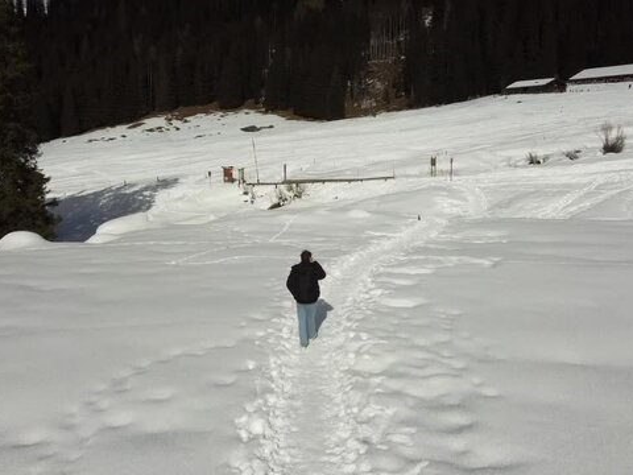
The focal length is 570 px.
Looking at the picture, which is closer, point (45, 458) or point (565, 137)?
point (45, 458)

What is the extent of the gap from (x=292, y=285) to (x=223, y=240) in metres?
9.97

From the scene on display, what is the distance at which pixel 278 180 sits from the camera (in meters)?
32.4

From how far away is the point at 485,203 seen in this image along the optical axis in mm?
23814

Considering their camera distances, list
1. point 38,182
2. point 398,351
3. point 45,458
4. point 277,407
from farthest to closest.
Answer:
1. point 38,182
2. point 398,351
3. point 277,407
4. point 45,458

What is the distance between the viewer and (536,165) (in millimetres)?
28690

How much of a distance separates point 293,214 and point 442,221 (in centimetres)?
620

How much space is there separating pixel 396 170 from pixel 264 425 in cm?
2702

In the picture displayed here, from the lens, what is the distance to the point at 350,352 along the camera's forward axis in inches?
327

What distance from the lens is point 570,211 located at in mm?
21447

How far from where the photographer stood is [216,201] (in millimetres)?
29698

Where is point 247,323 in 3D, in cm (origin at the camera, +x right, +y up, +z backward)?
(-117, -146, -960)

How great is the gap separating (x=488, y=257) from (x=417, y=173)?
17610 millimetres

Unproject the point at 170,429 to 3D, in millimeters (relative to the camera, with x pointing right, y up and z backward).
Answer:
(-1546, -2038, -6056)

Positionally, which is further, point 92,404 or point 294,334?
point 294,334

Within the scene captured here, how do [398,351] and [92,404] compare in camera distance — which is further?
[398,351]

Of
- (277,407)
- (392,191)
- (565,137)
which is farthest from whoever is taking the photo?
(565,137)

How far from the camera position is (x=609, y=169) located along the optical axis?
25953mm

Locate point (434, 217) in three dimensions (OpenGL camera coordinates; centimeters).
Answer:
(455, 79, -2170)

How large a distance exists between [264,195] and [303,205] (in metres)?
2.92

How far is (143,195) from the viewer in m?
32.1

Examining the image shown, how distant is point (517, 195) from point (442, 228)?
7.08 metres

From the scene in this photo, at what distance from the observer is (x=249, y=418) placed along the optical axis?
6.31 metres
